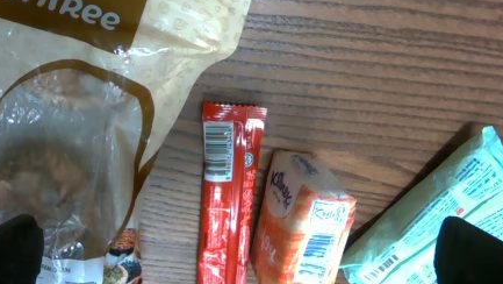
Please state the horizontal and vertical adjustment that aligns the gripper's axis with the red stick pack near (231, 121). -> 0.1 cm to the left and 2.2 cm down
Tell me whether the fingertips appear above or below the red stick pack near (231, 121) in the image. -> Below
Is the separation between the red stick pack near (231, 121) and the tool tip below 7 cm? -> Nope
